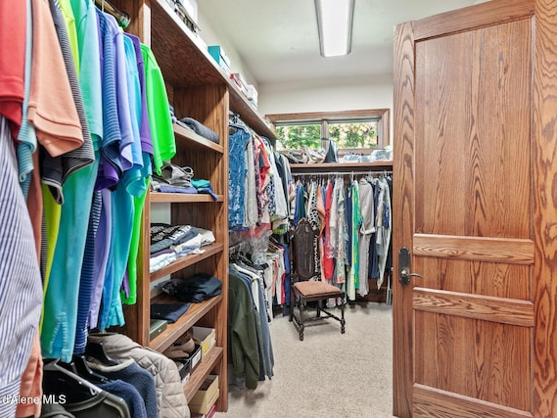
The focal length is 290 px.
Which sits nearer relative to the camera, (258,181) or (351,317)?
(258,181)

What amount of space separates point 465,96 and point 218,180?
1368 mm

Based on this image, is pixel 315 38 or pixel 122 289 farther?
pixel 315 38

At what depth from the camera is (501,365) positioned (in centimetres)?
137

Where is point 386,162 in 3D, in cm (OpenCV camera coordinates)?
(123, -52, 326)

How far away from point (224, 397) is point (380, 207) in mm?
2351

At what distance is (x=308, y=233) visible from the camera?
3.21 metres

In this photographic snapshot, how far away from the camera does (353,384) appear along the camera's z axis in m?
1.96

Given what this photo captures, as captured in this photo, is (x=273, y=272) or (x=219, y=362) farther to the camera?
(x=273, y=272)

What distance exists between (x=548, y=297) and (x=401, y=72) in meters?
1.27

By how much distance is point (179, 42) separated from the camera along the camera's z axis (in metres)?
1.25

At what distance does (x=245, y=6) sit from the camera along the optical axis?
228 centimetres

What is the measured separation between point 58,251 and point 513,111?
1.81 m

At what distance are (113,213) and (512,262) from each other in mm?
1651

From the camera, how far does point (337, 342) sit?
8.36 feet

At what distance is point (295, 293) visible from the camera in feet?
9.69

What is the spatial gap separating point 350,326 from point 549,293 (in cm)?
186

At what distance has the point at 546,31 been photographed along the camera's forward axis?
1270mm

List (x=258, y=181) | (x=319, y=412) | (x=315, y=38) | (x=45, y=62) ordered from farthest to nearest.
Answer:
(x=315, y=38) > (x=258, y=181) > (x=319, y=412) > (x=45, y=62)

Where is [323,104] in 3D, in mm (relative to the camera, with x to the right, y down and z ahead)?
(585, -1359, 3716)

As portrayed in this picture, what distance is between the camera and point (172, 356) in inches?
52.7

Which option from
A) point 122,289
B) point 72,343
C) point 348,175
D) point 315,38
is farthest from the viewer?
point 348,175

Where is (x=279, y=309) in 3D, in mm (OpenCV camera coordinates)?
(12, 1176, 3340)
